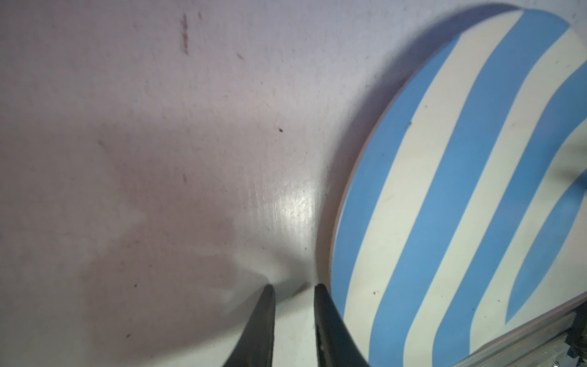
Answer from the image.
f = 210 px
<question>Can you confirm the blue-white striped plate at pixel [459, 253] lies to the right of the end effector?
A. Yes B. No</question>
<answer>A. Yes</answer>
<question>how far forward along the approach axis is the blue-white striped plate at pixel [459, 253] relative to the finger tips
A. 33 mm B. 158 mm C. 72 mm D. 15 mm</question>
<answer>A. 33 mm</answer>
